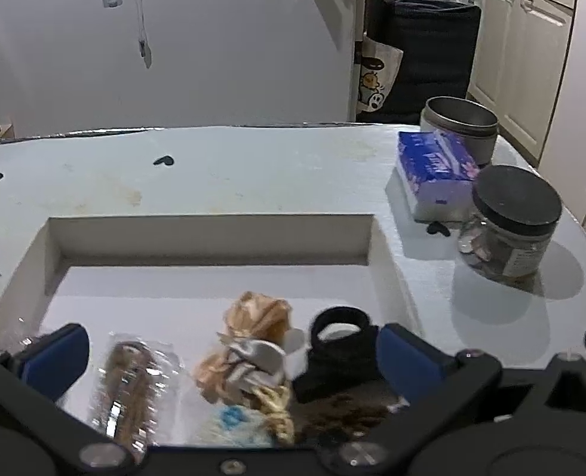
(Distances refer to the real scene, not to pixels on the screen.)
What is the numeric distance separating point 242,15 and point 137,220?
0.892 m

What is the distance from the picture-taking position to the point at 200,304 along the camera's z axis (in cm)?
37.6

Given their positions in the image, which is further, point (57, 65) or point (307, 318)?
point (57, 65)

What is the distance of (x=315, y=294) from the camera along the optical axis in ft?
1.286

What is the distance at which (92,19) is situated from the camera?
1.028m

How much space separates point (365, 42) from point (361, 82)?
125 millimetres

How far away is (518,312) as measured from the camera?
1.246ft

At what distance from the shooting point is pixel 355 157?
582 millimetres

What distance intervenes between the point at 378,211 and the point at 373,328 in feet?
0.639

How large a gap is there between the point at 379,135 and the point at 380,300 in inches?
12.83

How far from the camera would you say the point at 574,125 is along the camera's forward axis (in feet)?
5.147

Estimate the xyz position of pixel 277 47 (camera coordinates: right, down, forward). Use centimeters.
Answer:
(-3.3, -52.1, 114.2)

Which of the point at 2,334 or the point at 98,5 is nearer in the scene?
the point at 2,334

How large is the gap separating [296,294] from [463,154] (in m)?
0.259

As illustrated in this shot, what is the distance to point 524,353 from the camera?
344mm

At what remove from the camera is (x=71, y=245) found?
1.310 ft

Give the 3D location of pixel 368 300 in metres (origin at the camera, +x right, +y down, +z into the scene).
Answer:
(0.067, 0.055, 0.387)

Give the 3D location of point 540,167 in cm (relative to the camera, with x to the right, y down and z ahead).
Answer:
(119.5, -31.6, 187.1)

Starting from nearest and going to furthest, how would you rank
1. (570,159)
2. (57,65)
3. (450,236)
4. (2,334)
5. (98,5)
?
(2,334), (450,236), (98,5), (57,65), (570,159)

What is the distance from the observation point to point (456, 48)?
122.8 cm

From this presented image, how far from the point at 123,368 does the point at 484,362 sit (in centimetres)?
29.0

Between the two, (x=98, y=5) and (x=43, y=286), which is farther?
(x=98, y=5)

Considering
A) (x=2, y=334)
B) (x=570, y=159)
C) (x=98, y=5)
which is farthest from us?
(x=570, y=159)
